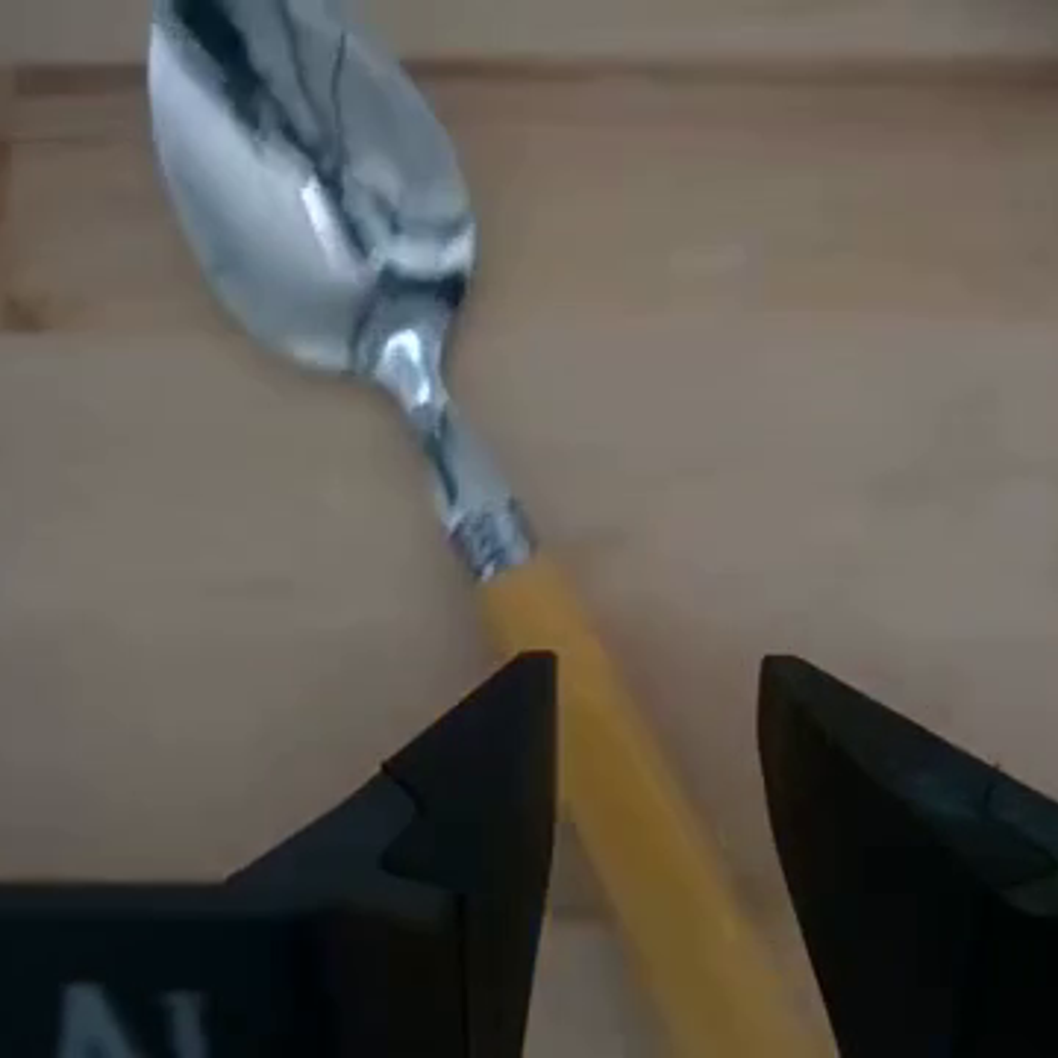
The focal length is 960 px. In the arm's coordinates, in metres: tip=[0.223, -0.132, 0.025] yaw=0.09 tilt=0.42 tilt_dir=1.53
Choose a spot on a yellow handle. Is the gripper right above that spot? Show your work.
Yellow handle: at (621, 771)
Spot straight below the gripper: (635, 676)
Offset right in the image ~ -0.004 m
Offset up in the image ~ -0.012 m
Image right, in the arm's axes = (cos(yaw), sin(yaw)) = (cos(0.09), sin(0.09)) = (0.996, 0.090)
Image up, in the arm's axes = (-sin(yaw), cos(yaw)) = (-0.090, 0.996)
Move = offset right * image right + offset up * image up = -0.004 * (0.996, 0.090) + (-0.012) * (-0.090, 0.996) = (-0.003, -0.012) m
Target = tip + move = (0.223, -0.132) + (-0.003, -0.012) = (0.220, -0.144) m
Distance to move = sqrt((-0.003)**2 + (-0.012)**2) = 0.012 m
Lined up (within 0.02 m)? 0.012 < 0.02, so yes
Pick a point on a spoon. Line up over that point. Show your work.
Spoon: at (407, 351)
Spot straight below the gripper: (635, 676)
Offset right in the image ~ -0.036 m
Offset up in the image ~ 0.050 m
Image right, in the arm's axes = (cos(yaw), sin(yaw)) = (cos(0.09), sin(0.09)) = (0.996, 0.090)
Image up, in the arm's axes = (-sin(yaw), cos(yaw)) = (-0.090, 0.996)
Move = offset right * image right + offset up * image up = -0.036 * (0.996, 0.090) + 0.050 * (-0.090, 0.996) = (-0.040, 0.047) m
Target = tip + move = (0.223, -0.132) + (-0.040, 0.047) = (0.183, -0.085) m
Distance to move = sqrt((-0.040)**2 + 0.047**2) = 0.062 m
Already lined up (within 0.02 m)? 0.062 >= 0.02, so no
